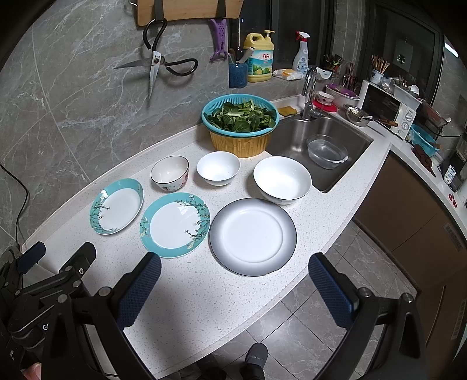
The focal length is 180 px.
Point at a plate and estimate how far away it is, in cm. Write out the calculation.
Location: (252, 234)
Edges: (211, 226), (294, 248)
Size in pixels = √((294 - 211)² + (248 - 226)²) = 86 px
Physical size ≈ 19.8 cm
Depth = focal length · physical size / size in pixels = 180 · 19.8 / 86 = 41.4 cm
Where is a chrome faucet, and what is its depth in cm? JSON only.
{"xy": [308, 114], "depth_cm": 84.1}
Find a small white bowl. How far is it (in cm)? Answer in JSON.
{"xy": [282, 180], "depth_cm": 49.9}
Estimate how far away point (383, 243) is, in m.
0.88
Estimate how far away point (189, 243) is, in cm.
38.8
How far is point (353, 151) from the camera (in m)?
0.75
